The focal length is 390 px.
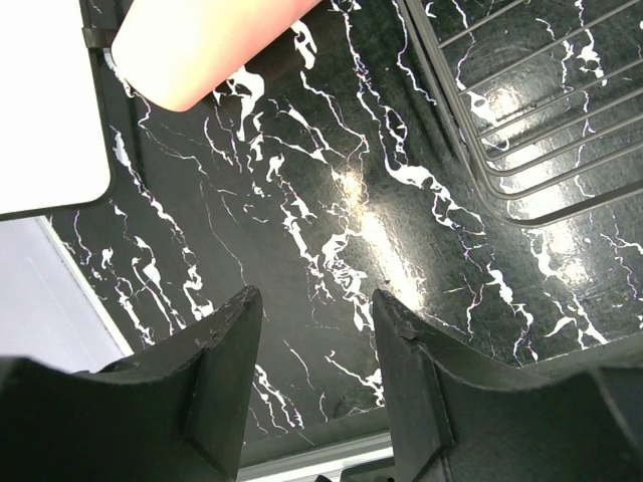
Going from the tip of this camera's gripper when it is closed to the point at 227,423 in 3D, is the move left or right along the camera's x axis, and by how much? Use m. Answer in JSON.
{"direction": "left", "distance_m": 0.022}

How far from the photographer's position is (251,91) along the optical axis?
0.955ft

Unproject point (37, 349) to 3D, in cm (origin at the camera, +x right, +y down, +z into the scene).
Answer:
(-27.1, 10.0, 36.9)

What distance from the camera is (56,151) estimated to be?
0.284 m

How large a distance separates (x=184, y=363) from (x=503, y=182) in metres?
0.258

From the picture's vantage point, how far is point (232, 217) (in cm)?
32.5

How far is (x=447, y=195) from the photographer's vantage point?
28.2cm

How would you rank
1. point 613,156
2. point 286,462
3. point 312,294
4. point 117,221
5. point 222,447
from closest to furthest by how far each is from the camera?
point 222,447 < point 613,156 < point 312,294 < point 117,221 < point 286,462

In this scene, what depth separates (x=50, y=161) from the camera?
28.2 cm

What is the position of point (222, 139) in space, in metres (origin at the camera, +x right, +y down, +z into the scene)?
(-0.079, -0.083, 0.307)

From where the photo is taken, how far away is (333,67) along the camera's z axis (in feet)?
0.898

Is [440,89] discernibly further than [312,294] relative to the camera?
No

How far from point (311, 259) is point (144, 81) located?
0.172 m

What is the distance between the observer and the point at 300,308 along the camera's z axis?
0.336 meters

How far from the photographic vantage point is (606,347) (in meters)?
0.290

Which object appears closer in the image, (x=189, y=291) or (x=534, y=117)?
(x=534, y=117)

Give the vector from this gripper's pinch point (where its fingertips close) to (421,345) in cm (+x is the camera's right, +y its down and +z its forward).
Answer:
(2.4, 0.4, -6.0)

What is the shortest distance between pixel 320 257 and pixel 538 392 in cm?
27.6

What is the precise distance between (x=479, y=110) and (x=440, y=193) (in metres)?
0.060

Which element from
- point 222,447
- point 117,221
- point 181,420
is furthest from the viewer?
point 117,221

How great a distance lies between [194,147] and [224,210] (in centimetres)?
5.6

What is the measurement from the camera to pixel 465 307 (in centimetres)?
30.4

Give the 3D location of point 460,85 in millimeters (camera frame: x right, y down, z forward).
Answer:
(92, -106, 259)

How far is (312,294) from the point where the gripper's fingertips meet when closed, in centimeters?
18.1

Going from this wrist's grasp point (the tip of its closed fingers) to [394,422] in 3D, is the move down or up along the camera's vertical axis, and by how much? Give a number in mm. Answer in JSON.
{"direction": "down", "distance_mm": 31}

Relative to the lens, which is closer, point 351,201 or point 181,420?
point 181,420

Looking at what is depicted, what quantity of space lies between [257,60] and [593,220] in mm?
261
